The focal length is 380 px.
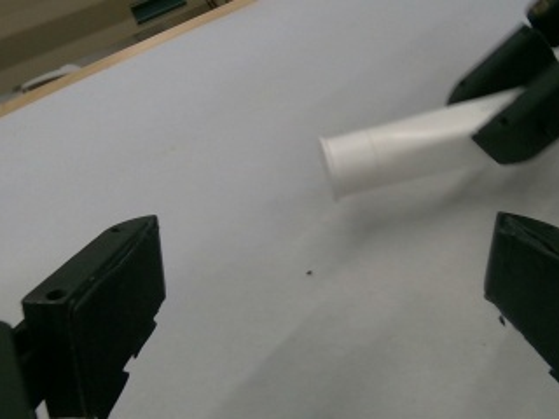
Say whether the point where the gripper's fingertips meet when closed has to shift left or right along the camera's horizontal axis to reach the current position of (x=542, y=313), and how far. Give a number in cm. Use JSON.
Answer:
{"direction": "right", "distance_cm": 4.1}

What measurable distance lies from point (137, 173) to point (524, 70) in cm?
20.6

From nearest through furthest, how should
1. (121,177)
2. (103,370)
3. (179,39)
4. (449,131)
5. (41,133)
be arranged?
(103,370) → (449,131) → (121,177) → (41,133) → (179,39)

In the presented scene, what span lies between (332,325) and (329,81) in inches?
7.45

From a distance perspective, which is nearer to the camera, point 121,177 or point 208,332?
point 208,332

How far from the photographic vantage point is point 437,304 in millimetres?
141

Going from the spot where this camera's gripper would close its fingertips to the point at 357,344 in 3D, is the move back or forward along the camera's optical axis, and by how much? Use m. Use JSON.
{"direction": "forward", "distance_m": 0.023}

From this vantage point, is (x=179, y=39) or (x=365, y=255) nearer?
(x=365, y=255)

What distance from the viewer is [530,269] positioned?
7.6 cm

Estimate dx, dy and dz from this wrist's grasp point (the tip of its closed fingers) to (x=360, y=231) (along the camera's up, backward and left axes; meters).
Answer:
(-0.002, -0.059, -0.026)

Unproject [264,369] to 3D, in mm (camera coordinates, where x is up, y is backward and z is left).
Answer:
(-57, -136, 5)

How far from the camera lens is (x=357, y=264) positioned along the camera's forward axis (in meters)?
0.160

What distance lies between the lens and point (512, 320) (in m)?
0.083

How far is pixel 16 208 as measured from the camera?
228 mm

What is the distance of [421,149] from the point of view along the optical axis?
14.2 centimetres

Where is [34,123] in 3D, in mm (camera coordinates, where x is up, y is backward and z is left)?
(69, -303, 196)

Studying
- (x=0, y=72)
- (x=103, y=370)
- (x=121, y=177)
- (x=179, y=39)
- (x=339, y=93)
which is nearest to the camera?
(x=103, y=370)

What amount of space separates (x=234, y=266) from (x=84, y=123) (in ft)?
0.649

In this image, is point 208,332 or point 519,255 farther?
point 208,332

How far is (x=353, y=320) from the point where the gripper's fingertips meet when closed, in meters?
0.048

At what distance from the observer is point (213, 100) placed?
0.282m

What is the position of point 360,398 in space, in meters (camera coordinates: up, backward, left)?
(-0.062, -0.123, -0.027)

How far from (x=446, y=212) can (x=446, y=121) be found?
0.047 meters

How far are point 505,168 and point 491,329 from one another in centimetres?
8.9

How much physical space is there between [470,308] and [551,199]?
7.1cm

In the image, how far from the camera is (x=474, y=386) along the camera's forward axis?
12.0cm

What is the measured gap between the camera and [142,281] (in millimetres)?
83
